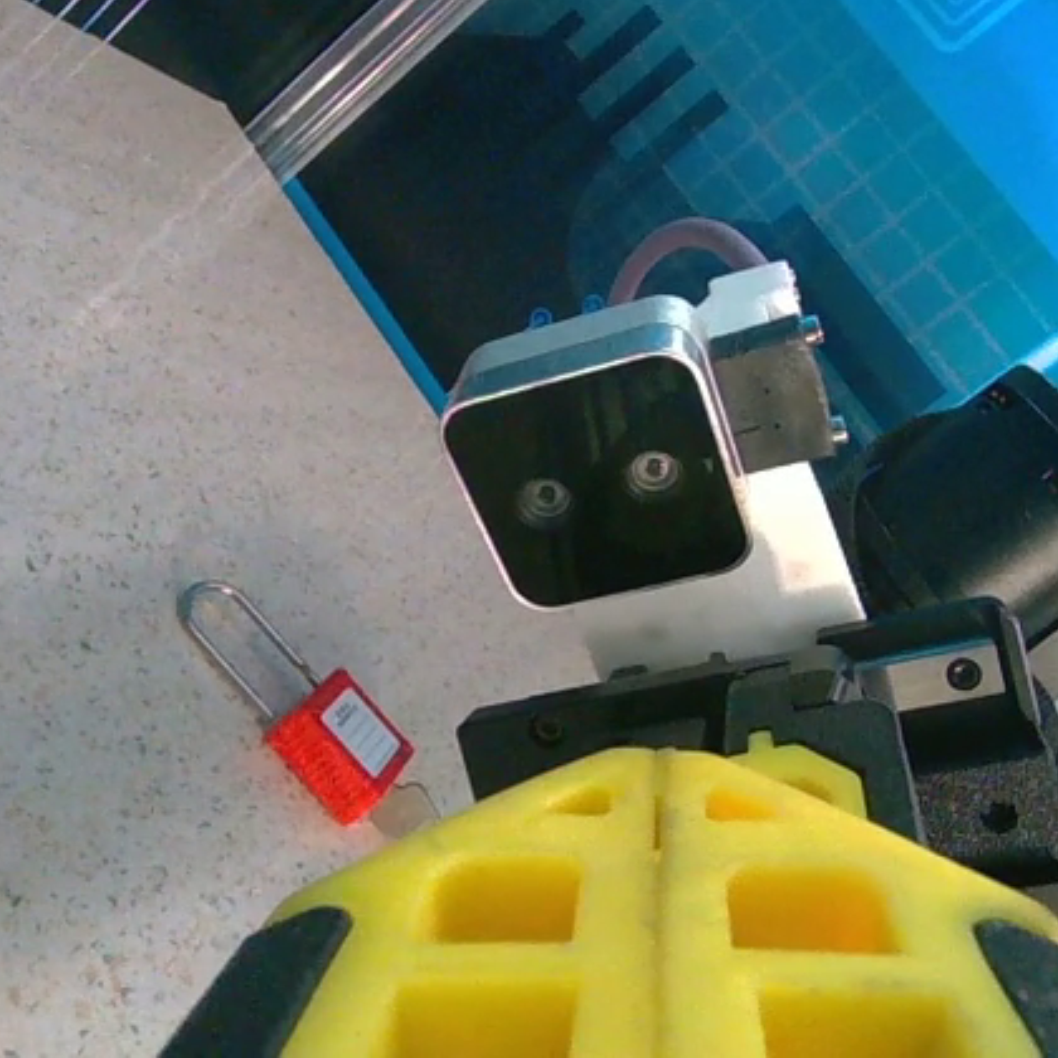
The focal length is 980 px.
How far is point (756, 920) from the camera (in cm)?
7.0
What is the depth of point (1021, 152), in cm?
67.1
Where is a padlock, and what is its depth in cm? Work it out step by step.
Position in the image: (338, 744)
Opposite edges: (196, 583), (384, 794)
Apparent size = sqrt((384 - 196)^2 + (794 - 583)^2) = 283 px
Real size ≈ 10.6 cm
Depth = focal length * real size / apparent size = 980 * 10.6 / 283 = 36.7 cm
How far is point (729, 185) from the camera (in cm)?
72.3
